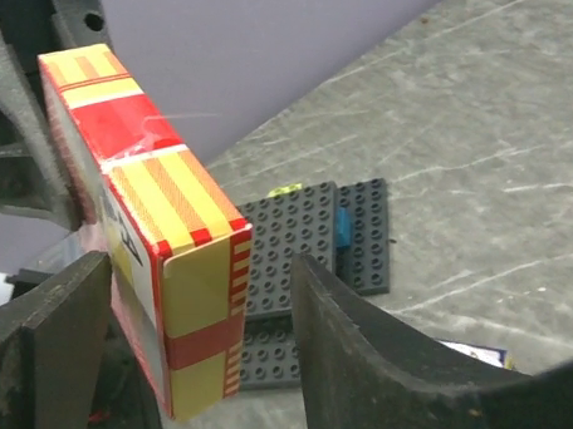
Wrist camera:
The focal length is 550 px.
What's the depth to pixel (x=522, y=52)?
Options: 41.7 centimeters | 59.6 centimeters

59.6 centimeters

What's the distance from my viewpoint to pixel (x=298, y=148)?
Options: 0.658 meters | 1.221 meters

0.658 meters

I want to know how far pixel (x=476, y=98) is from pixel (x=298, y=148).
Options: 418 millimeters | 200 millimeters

200 millimeters

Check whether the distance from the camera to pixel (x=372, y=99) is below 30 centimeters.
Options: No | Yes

No

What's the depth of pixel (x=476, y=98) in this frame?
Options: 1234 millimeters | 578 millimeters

578 millimeters

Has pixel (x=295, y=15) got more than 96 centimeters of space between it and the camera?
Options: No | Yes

No

